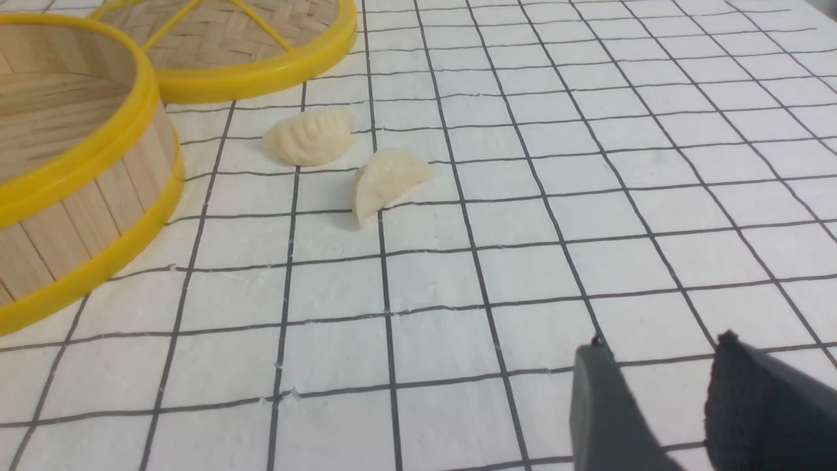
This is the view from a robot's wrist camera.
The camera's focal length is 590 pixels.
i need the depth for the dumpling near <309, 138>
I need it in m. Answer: Estimated at 0.357 m.
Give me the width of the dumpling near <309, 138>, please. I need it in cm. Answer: Roughly 3.2 cm.
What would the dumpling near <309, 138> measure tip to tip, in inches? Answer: My estimate is 2.1 in.
